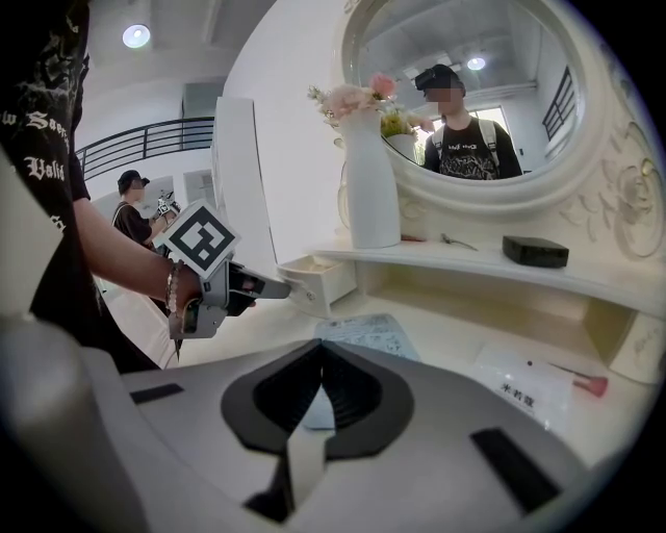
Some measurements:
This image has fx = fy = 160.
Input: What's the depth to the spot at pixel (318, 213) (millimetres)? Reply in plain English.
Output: The spot at pixel (318, 213) appears at a camera distance of 518 millimetres.
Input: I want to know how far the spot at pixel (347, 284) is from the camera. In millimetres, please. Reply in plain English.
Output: The spot at pixel (347, 284) lies at roughly 281 millimetres from the camera.
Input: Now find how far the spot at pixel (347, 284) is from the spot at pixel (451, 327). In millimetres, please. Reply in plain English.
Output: The actual distance between the spot at pixel (451, 327) and the spot at pixel (347, 284) is close to 176 millimetres.
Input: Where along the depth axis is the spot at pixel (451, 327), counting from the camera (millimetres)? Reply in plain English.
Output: In this image, the depth of the spot at pixel (451, 327) is roughly 166 millimetres.
